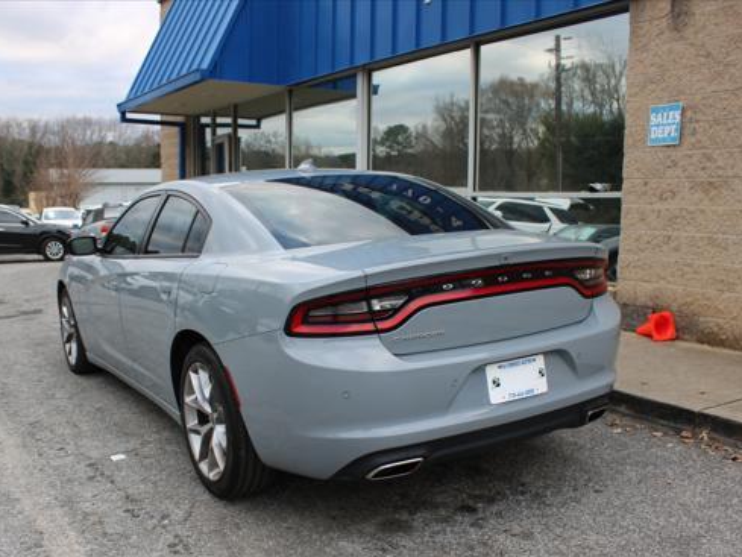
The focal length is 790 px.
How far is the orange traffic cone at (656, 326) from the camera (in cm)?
675.4
